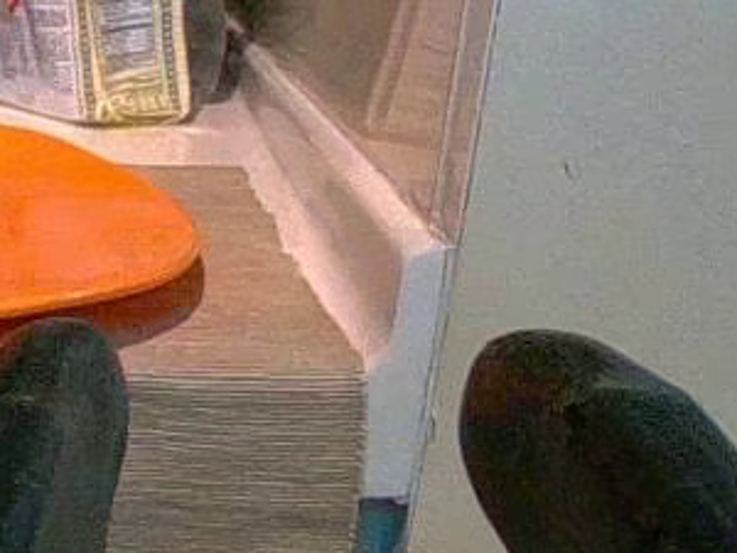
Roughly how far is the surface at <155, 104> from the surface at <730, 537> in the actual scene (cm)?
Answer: About 53.8 cm.
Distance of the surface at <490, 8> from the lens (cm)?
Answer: It's 23.2 cm away.
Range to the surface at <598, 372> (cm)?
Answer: About 8.8 cm.
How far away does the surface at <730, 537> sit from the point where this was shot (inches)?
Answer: I'd say 2.7 in.
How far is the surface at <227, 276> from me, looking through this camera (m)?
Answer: Estimated at 0.309 m.
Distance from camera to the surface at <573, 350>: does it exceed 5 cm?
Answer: yes
